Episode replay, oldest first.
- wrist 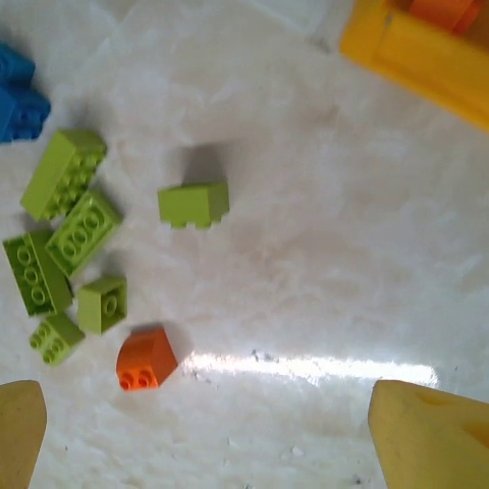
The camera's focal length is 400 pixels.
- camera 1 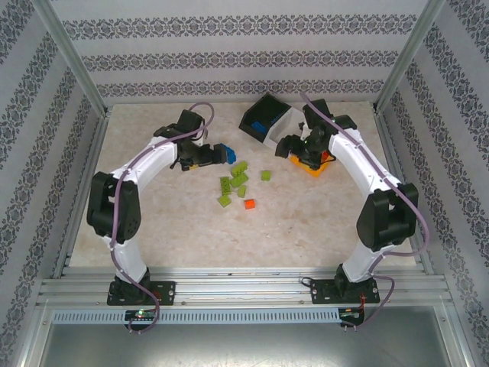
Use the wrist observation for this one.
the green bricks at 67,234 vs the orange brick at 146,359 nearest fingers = the orange brick
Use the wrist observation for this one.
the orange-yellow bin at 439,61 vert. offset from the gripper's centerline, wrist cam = 71 mm up
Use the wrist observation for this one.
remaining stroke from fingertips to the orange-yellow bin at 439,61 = 102 mm
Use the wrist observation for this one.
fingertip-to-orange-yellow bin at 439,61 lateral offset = 91 mm to the right
